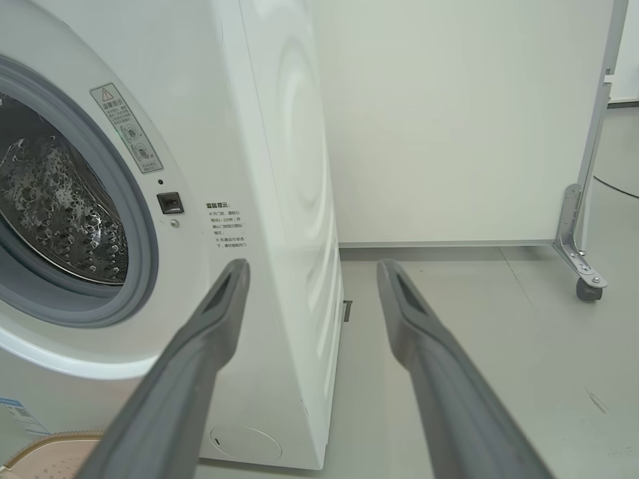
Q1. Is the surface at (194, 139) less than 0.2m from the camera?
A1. No.

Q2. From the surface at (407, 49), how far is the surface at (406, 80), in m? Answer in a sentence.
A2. The distance is about 0.060m.

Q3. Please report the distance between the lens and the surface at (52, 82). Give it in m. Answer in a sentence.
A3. It's roughly 0.271m from the lens.

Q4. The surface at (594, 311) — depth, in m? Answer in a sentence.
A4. The surface at (594, 311) sits about 0.758m away.

